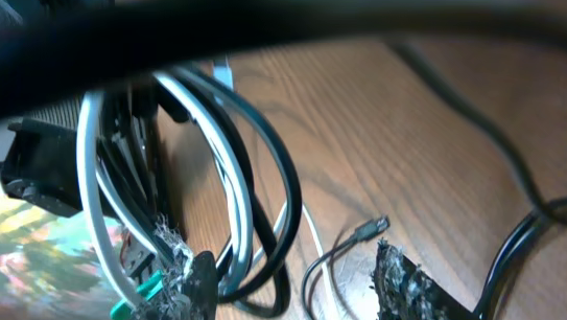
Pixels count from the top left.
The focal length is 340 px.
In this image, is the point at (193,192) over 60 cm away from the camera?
No
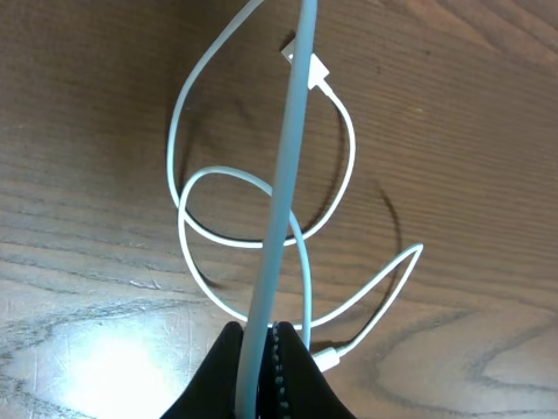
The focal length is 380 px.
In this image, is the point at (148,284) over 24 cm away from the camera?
No
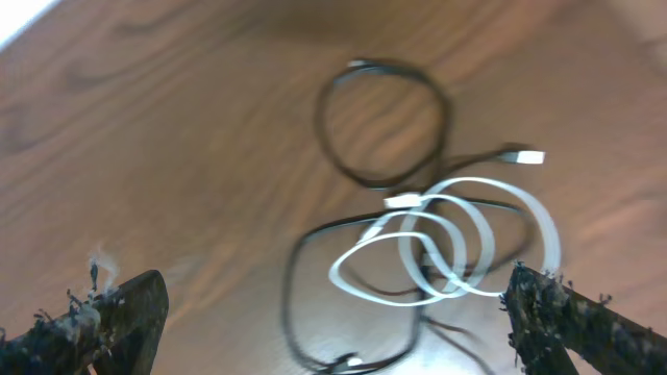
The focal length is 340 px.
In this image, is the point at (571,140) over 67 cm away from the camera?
No
